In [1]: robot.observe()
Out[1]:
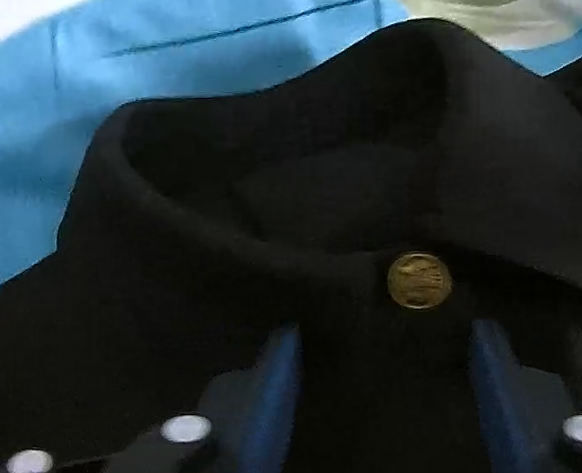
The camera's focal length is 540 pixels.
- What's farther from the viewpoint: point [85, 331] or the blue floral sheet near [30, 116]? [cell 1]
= blue floral sheet near [30, 116]
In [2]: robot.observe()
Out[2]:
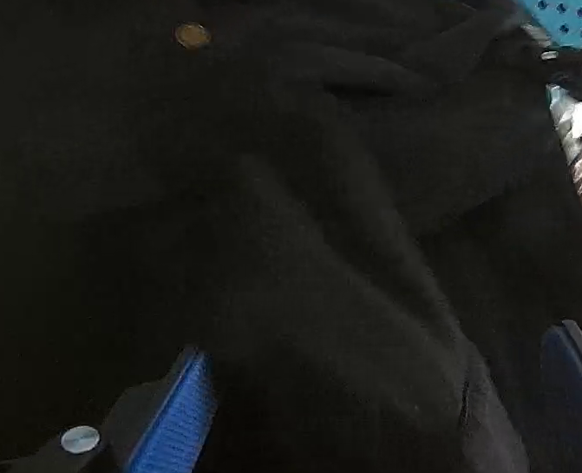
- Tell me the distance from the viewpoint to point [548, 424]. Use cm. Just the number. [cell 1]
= 7.6
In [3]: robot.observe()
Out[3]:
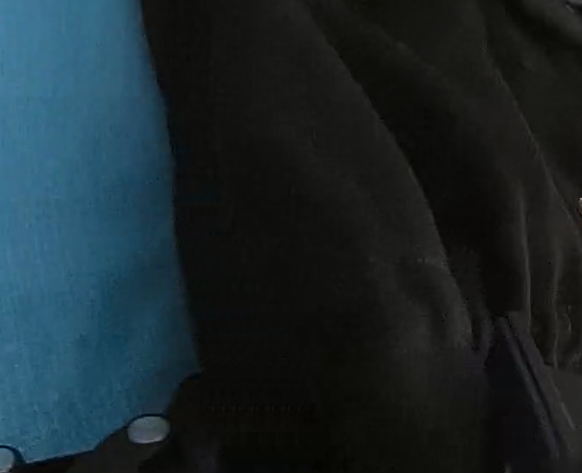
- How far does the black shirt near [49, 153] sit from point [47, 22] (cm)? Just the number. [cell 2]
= 6.3
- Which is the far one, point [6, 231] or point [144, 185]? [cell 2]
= point [144, 185]
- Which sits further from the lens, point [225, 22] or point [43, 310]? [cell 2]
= point [225, 22]
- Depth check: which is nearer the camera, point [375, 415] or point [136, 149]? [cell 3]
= point [375, 415]
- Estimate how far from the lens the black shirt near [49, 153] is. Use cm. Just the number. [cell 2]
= 17.3
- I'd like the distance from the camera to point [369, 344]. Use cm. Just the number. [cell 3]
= 9.6
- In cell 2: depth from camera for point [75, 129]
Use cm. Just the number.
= 18.1
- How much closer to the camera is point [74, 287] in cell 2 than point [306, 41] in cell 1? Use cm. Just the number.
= 5.6
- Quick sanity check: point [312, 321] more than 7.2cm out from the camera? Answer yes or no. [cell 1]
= yes
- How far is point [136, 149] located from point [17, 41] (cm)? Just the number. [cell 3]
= 4.3
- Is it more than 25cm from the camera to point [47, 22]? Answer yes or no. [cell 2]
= no
